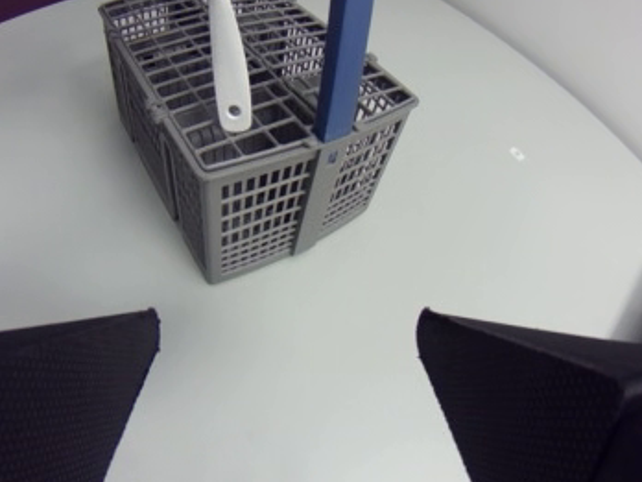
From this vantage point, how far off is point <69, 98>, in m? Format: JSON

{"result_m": 0.365}

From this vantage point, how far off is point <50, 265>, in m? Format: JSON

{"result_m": 0.265}

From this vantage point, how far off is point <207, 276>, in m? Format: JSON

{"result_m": 0.270}

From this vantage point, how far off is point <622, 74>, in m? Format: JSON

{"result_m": 0.491}

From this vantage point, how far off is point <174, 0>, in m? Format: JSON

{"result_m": 0.278}

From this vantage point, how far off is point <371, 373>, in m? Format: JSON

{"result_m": 0.271}

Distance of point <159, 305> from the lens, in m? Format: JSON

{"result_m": 0.268}

